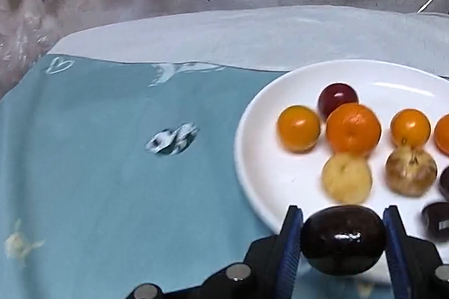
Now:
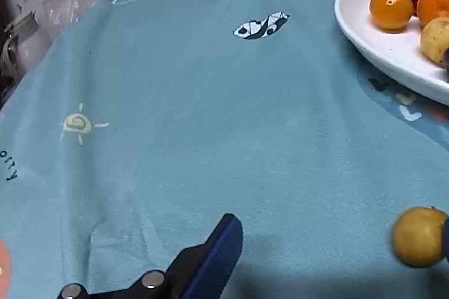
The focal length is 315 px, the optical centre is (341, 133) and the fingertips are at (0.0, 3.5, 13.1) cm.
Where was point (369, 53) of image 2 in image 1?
[258, 210]
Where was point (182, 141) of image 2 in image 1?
[104, 276]
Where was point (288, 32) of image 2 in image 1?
[196, 153]
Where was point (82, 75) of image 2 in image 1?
[17, 178]
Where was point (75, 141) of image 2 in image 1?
[18, 262]
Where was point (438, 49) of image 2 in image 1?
[334, 193]
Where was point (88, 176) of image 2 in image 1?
out of view
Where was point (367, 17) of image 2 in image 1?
[275, 136]
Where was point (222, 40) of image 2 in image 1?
[136, 153]
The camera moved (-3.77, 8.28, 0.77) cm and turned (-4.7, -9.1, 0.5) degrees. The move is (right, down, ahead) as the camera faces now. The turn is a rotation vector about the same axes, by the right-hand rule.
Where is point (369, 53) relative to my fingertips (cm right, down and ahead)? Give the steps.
Same point in image 1: (258, 210)
Lens distortion: small
Without the rotation = (258, 210) rotated by (4.7, 9.1, -0.5) degrees = (311, 182)
Disparity in y = 182 - 53 = 129 px
Pixels from centre = 182 - 133 = 49 px
Depth = (focal length · move down - pixels from centre · move ahead) / disparity = (315 · 8.28 - 49 · 0.77) / 129 = (2608.2 - 37.73) / 129 = 2570.47 / 129 = 19.9 cm
Right of the camera = (x - centre x) · depth / focal length = (369 - 341) · 19.9 / 315 = 1.8 cm
Down from the camera = (y - centre y) · depth / focal length = (53 - 133) · 19.9 / 315 = -5.1 cm
From the fingertips = (right, down, depth) - fingertips = (1.8, -5.1, 19.9) - (0.0, 3.5, 13.1) = (1.8, -8.6, 6.8) cm
Is that point where the fingertips would close? no
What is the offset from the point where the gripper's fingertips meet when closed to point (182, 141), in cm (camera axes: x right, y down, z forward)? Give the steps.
Same point in image 1: (104, 276)
Lens distortion: too large to triangulate
Estimated depth ≈ 17.8 cm
Right of the camera ≈ -9.9 cm
Down from the camera ≈ 0.5 cm
From the fingertips = (right, down, depth) - fingertips = (-9.9, 0.5, 17.8) - (0.0, 3.5, 13.1) = (-9.9, -3.0, 4.7) cm
Is that point where the fingertips would close? no
